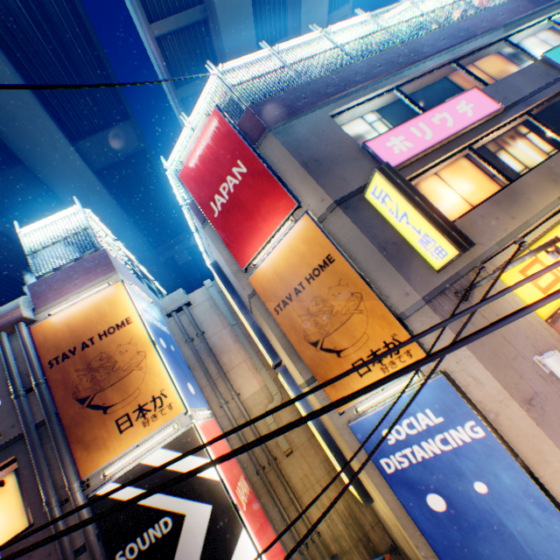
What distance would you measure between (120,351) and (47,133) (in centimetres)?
1540

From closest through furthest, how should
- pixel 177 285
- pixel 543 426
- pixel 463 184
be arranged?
pixel 543 426, pixel 463 184, pixel 177 285

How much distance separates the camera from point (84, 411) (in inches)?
277

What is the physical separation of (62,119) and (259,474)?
2170 centimetres

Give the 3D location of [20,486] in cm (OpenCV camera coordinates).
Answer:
(-683, 545, 737)

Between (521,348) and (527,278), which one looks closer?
(527,278)

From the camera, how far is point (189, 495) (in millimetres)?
6438

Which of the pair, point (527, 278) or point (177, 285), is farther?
point (177, 285)

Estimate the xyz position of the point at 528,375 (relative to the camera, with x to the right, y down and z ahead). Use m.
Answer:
(4.77, 1.84, 5.36)

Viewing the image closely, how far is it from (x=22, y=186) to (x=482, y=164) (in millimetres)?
24669

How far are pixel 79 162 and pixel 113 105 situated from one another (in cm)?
426

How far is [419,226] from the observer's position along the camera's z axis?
19.4 feet

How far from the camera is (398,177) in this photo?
239 inches

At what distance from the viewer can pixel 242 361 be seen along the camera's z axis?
1127cm

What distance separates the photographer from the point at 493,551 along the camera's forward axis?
5.33m

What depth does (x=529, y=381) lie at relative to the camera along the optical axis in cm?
532

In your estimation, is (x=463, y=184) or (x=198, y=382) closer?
(x=463, y=184)

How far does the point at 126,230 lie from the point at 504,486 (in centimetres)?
2712

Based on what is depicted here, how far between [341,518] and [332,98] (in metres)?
13.5

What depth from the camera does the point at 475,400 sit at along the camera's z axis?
5.51m

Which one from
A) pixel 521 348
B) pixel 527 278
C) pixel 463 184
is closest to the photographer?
pixel 527 278

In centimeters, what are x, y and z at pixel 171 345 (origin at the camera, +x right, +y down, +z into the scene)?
(-376, 225, 966)

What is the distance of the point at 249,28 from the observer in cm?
1611
